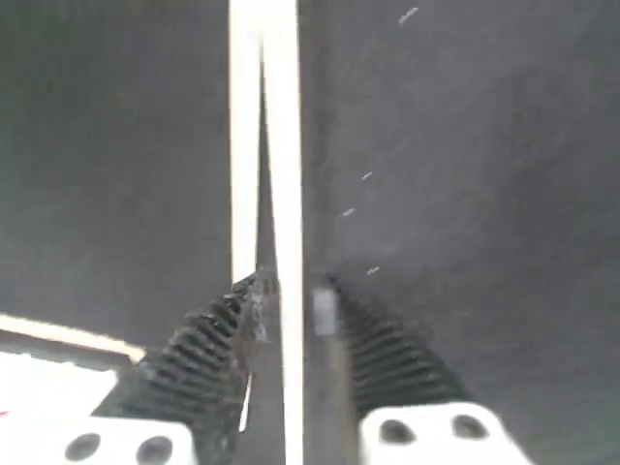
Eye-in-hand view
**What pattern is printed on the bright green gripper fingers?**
The fingers are black, not green.

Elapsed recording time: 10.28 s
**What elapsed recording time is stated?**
10.28 s

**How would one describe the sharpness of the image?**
Somewhat blurry

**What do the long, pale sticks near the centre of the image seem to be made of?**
They appear to be made of light-coloured wood.

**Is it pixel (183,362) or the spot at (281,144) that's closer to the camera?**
pixel (183,362)

